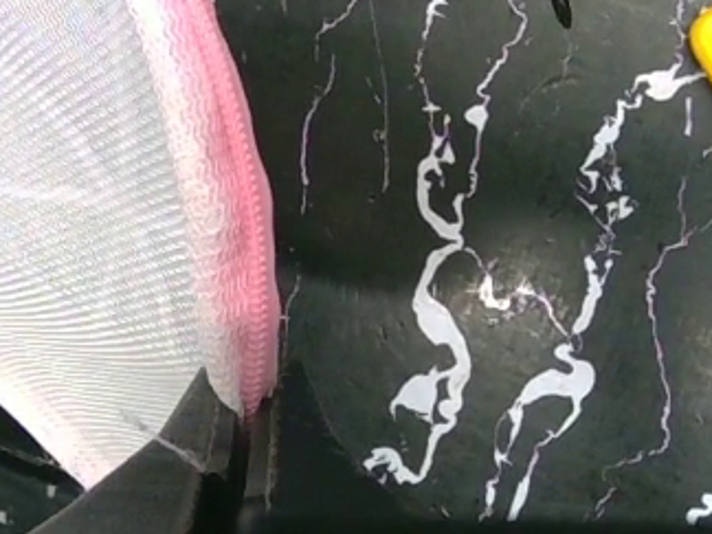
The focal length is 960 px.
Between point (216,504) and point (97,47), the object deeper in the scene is point (97,47).
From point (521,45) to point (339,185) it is eight centimetres.
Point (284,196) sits thirty-three centimetres from the camera.
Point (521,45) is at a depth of thirty centimetres.
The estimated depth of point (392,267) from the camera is thirty-three centimetres.
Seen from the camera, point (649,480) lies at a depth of thirty-two centimetres.
